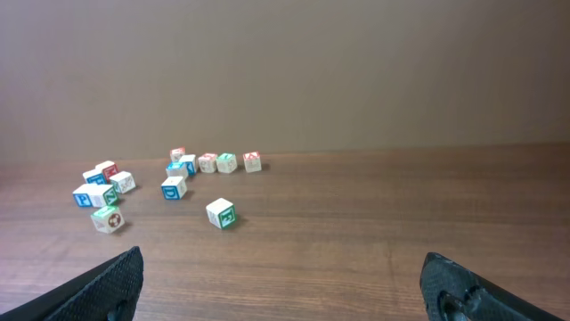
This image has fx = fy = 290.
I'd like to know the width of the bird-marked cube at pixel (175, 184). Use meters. around 0.042 meters
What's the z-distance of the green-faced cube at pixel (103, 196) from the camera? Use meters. around 0.500 meters
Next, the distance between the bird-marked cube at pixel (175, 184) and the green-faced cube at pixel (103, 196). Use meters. around 0.126 meters
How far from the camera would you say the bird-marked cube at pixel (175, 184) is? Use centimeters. around 50.5 centimeters
